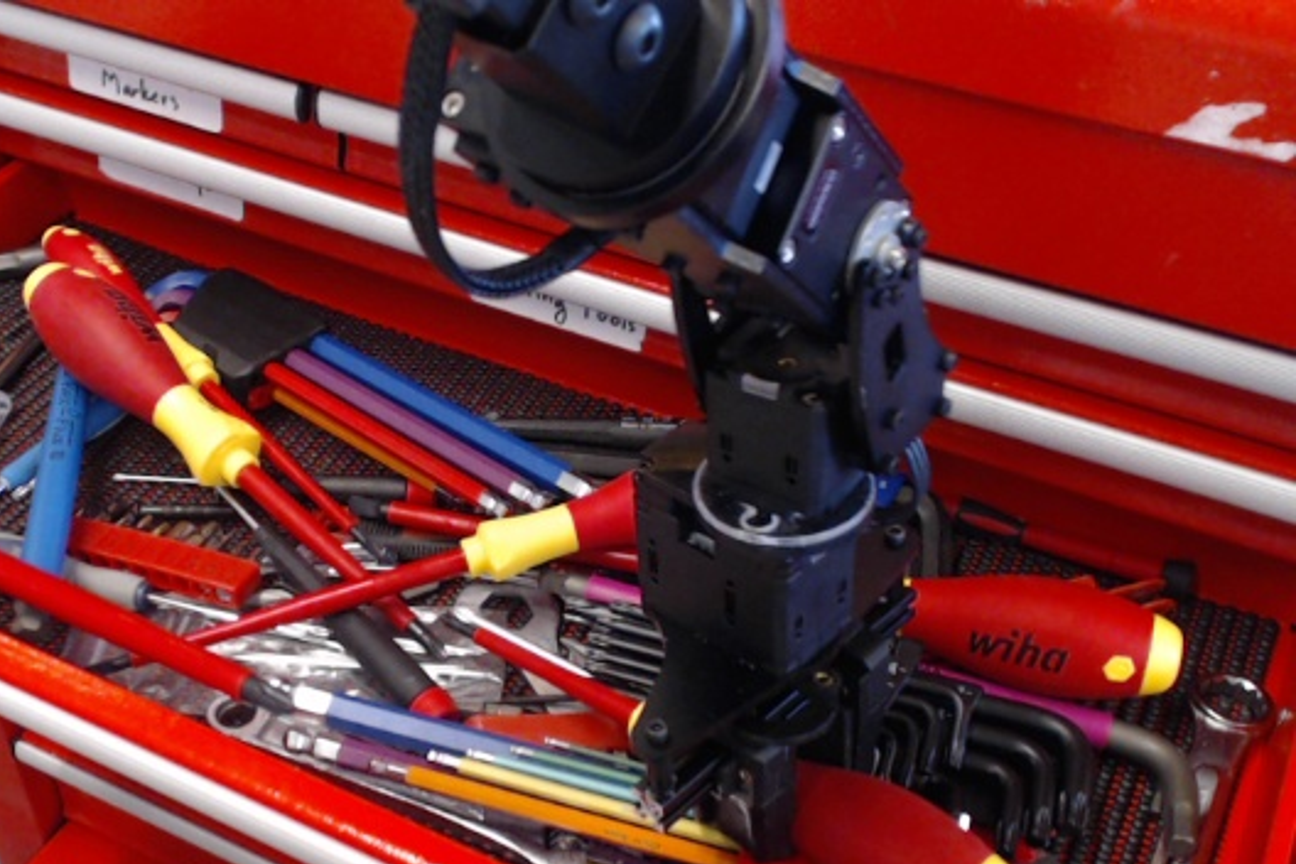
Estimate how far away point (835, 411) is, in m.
0.302
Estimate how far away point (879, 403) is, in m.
0.298
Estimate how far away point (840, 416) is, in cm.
30.5
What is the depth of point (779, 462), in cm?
31.5
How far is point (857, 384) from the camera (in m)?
0.291
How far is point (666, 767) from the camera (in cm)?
33.9
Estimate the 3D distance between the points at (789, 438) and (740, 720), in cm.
7.2
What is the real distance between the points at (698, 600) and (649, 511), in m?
0.025
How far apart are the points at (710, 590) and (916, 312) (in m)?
0.085
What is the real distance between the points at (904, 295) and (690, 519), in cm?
7.6
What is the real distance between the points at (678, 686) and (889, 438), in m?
0.080
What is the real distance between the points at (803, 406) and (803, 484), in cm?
2.0
